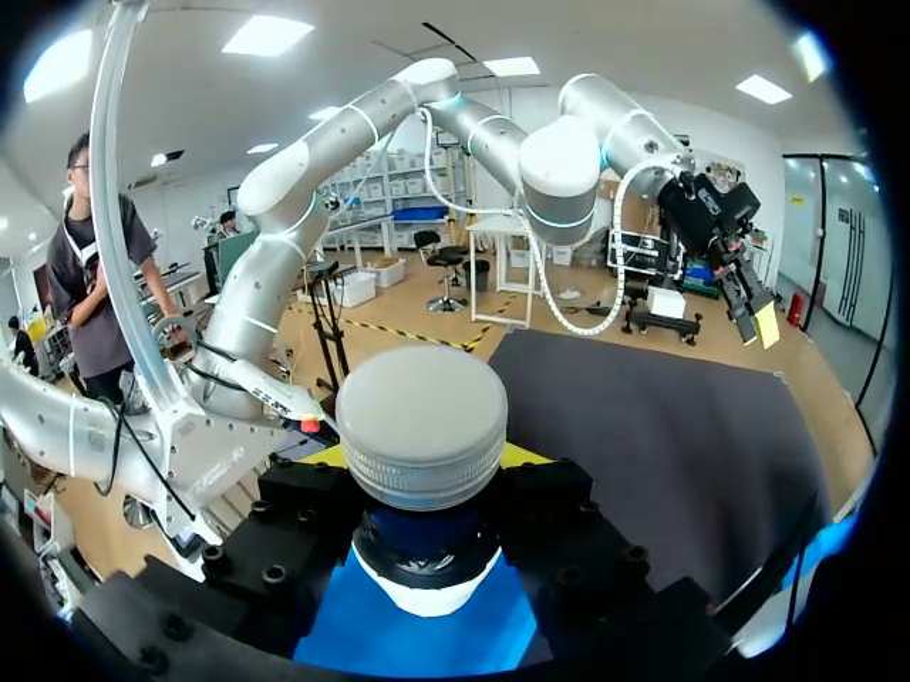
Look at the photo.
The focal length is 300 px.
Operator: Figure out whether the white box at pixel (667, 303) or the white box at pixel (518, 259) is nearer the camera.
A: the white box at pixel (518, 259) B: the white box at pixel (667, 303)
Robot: B
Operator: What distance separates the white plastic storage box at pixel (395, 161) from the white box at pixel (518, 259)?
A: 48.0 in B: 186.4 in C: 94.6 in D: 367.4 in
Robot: C
